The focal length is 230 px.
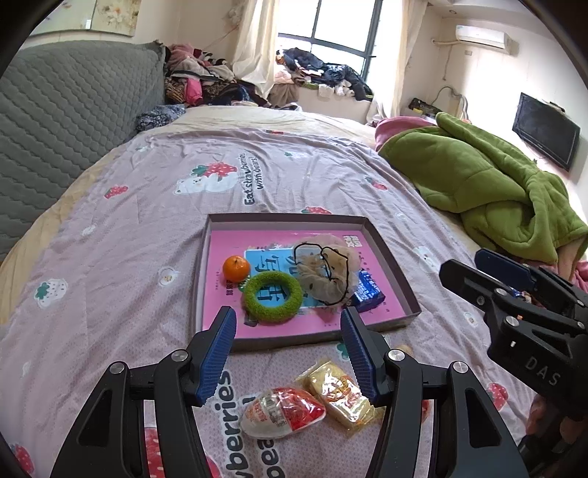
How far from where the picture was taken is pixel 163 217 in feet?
1.24

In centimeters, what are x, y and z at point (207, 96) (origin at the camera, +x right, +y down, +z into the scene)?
(-64.1, -119.3, 135.9)

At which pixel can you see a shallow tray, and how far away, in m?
[393, 272], 0.346 m

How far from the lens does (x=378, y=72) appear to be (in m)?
2.21

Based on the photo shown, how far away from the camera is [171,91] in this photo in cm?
115.6

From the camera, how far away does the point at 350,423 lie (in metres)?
0.17

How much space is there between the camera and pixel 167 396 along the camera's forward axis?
53 mm

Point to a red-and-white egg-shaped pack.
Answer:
(281, 411)

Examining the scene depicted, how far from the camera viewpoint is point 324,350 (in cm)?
24.9

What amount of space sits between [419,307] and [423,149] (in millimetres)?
621

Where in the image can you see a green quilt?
(488, 191)

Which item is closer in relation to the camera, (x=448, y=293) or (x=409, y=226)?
(x=448, y=293)

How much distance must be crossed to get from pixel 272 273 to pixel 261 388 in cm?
15.2

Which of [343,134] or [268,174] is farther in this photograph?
[343,134]

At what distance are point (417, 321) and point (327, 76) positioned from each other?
2917 millimetres

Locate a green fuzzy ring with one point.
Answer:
[273, 298]

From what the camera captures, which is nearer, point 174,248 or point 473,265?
point 174,248

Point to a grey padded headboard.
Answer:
(55, 121)

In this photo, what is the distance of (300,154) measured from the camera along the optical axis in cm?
66.8

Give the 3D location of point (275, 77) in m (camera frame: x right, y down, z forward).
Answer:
(-0.166, -1.878, 1.906)

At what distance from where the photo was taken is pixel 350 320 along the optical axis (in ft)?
0.34

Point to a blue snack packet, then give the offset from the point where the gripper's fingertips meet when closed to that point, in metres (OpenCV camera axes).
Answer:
[369,294], offset (0.107, 0.022, 0.159)

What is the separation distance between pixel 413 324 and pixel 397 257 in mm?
149
